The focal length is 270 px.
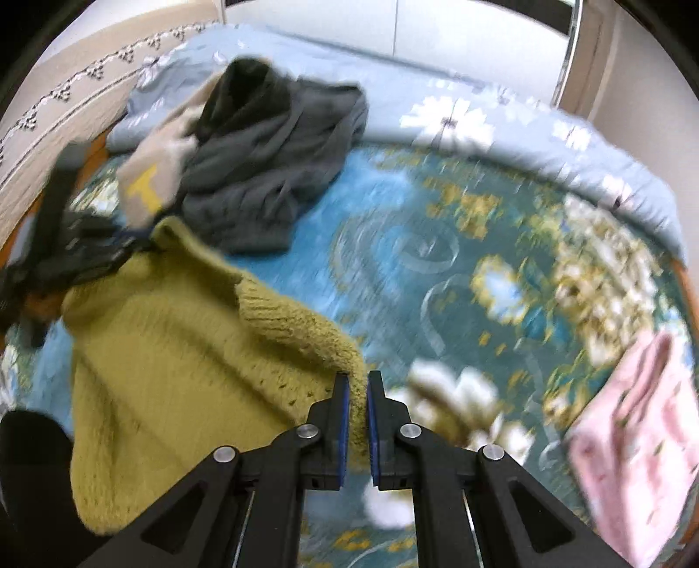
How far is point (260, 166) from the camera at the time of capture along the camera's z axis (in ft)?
0.96

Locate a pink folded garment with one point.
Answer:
(642, 437)

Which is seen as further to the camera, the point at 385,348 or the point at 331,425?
the point at 385,348

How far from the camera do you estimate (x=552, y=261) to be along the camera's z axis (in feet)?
1.00

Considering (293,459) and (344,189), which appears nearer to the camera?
(293,459)

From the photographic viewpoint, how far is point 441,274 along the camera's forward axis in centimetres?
28.8

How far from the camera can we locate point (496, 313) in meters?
0.26

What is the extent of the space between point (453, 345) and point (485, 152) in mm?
393

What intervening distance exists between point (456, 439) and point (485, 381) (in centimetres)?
6.2

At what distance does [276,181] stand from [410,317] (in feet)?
0.69

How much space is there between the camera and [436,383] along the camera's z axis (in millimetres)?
226

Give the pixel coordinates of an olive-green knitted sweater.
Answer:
(175, 345)

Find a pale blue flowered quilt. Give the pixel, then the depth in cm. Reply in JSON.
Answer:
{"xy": [503, 131], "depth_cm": 40.3}

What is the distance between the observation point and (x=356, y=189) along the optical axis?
0.37 metres

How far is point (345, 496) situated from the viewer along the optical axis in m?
0.18

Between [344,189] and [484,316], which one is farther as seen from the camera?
[344,189]

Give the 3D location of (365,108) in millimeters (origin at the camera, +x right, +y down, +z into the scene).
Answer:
(22, -388, 418)

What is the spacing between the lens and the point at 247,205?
0.878 ft

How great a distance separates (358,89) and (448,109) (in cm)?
19.5

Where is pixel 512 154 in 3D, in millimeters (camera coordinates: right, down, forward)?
(301, -293, 387)
